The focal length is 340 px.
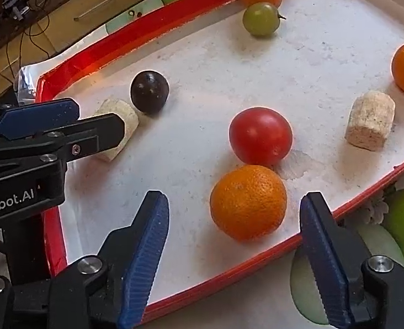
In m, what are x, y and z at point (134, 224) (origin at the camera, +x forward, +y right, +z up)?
(0.104, -0.021, -0.019)

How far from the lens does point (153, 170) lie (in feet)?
0.660

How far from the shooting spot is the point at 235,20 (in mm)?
262

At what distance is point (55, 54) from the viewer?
1.587m

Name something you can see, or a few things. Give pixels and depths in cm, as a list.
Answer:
- tray (324, 72): 20.7 cm

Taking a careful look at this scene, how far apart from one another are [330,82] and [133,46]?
15.7 centimetres

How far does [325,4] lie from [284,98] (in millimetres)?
111

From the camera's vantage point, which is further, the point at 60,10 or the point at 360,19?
the point at 60,10

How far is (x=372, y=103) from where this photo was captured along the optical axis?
15.8 cm

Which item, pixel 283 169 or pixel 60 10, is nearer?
pixel 283 169

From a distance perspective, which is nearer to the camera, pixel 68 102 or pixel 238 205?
pixel 238 205

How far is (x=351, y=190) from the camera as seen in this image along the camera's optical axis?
0.529 feet

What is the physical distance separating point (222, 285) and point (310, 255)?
4.5 centimetres

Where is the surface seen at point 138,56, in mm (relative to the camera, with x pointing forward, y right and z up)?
(267, -53, 87)

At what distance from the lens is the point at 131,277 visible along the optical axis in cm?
8.3

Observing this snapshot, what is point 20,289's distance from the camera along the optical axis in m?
0.077

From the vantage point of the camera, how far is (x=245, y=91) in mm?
216

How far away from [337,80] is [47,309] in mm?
200
